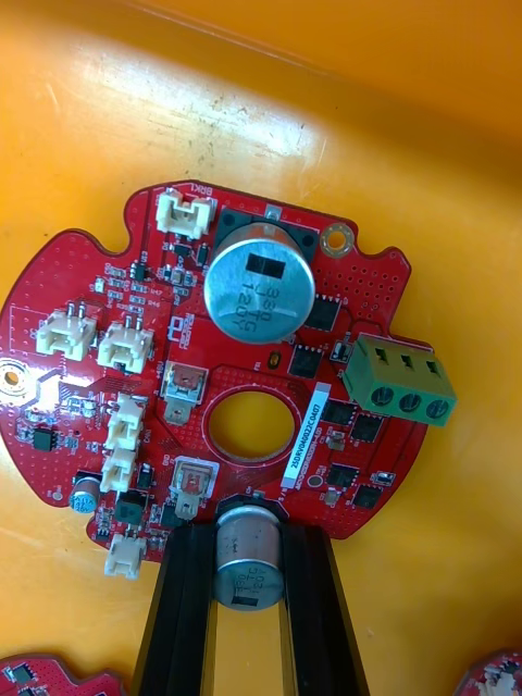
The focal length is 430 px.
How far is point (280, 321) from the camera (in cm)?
7.2
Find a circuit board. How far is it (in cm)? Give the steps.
Pixel: (219, 370)
Edge pixels: (184, 182), (242, 493)
Span in the image = sqrt((242 - 184)^2 + (493 - 182)^2) = 316 px
Actual span: about 6.8 cm
Depth = focal length * actual span / span in the image = 430 * 6.8 / 316 = 9.3 cm
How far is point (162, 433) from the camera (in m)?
0.09
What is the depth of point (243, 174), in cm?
8.1
